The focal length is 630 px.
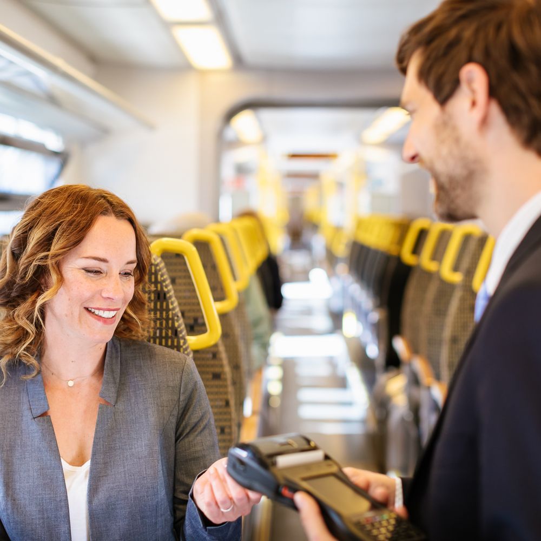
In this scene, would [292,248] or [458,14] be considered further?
[292,248]

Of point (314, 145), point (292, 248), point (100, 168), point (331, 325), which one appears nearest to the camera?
point (100, 168)

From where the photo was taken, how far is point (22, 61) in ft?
8.86

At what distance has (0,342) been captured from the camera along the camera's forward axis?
129cm

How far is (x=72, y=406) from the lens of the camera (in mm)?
1311

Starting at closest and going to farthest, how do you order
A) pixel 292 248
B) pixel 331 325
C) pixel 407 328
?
pixel 407 328 < pixel 331 325 < pixel 292 248

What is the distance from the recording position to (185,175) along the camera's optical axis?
5809mm

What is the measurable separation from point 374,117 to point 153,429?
26.7ft

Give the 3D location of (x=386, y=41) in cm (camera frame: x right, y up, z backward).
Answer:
(90, 179, -490)

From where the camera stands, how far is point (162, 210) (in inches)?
226

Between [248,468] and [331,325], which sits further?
[331,325]

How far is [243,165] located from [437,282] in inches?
489

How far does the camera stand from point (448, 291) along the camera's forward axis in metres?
3.56

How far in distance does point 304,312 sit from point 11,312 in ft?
27.7

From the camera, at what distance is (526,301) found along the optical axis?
2.22 feet

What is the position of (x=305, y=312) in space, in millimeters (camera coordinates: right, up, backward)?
(539, -647, -9664)

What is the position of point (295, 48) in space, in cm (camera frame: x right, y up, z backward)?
(20, 184, -520)

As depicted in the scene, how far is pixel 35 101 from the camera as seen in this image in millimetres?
3365

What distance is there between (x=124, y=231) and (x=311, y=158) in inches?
644

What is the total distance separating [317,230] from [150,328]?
74.9 ft

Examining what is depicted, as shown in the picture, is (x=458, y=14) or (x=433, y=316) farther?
(x=433, y=316)

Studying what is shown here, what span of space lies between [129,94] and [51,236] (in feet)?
15.7

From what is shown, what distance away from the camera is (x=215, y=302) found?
237 centimetres
